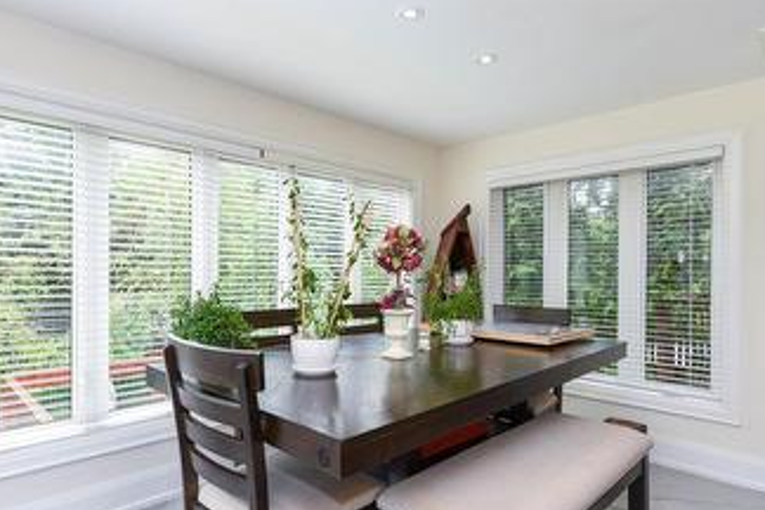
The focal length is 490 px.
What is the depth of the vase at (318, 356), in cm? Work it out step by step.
Endpoints: (290, 349), (339, 349)
True size ≈ 15.7 cm
Size in pixels = 339 − 290 = 49 px
Distance from the camera = focal length × true size / size in pixels = 490 × 15.7 / 49 = 157.0 cm
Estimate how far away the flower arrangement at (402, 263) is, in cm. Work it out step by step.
Endpoints: (407, 225), (383, 311)
True size ≈ 34.0 cm
Size in pixels = √((407 − 383)² + (311 − 225)²) = 89 px
Distance from the camera = focal length × true size / size in pixels = 490 × 34.0 / 89 = 187.2 cm
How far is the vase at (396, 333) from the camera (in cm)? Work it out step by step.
Endpoints: (398, 308), (397, 359)
True size ≈ 20.4 cm
Size in pixels = √((398 − 397)² + (359 − 308)²) = 51 px
Distance from the camera = focal length × true size / size in pixels = 490 × 20.4 / 51 = 196.0 cm
